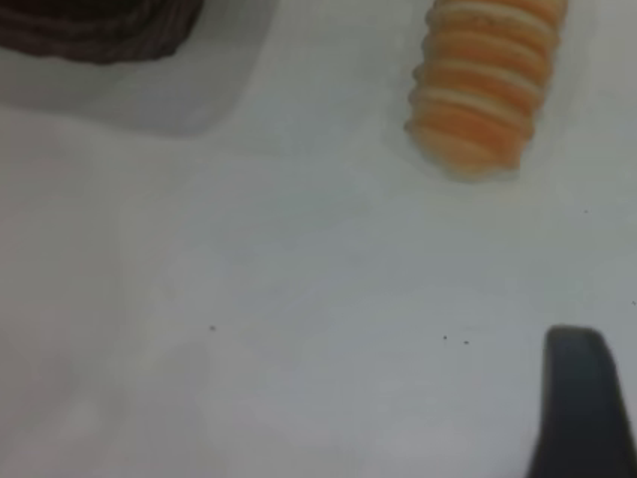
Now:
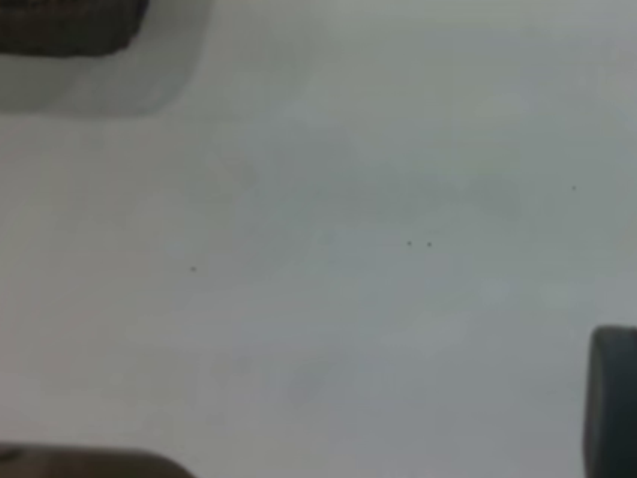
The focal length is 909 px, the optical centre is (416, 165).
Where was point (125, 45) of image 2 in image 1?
[172, 53]
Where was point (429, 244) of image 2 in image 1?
[469, 338]
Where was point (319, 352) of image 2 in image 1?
[336, 441]
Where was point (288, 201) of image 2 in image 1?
[325, 262]
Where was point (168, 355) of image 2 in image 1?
[178, 417]
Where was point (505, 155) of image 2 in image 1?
[567, 247]
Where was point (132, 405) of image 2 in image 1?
[135, 465]
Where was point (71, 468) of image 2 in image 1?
out of view
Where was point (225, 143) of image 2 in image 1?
[267, 183]
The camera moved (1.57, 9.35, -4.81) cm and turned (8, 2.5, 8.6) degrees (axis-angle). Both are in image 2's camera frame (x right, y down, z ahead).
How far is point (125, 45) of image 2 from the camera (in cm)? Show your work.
Match in image 1: (172, 53)
Lens distortion: small
Without the rotation = (172, 53) rotated by (-8, -2.5, -8.6) degrees = (126, 220)
Disparity in y = 220 − 45 = 175 px
Pixels from centre = 220 − 165 = 55 px
Depth = (focal length × move down − pixels from centre × move ahead) / disparity = (909 × 9.35 − 55 × (-4.81)) / 175 = (8499.15 − (-264.55)) / 175 = 8763.7 / 175 = 50.1 cm
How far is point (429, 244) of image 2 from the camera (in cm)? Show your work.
Match in image 1: (469, 338)
Lens distortion: small
Without the rotation = (469, 338) rotated by (-8, -2.5, -8.6) degrees = (466, 466)
Disparity in y = 466 − 244 = 222 px
Pixels from centre = 466 − 165 = 301 px
Depth = (focal length × move down − pixels from centre × move ahead) / disparity = (909 × 9.35 − 301 × (-4.81)) / 222 = (8499.15 − (-1447.81)) / 222 = 9946.96 / 222 = 44.8 cm
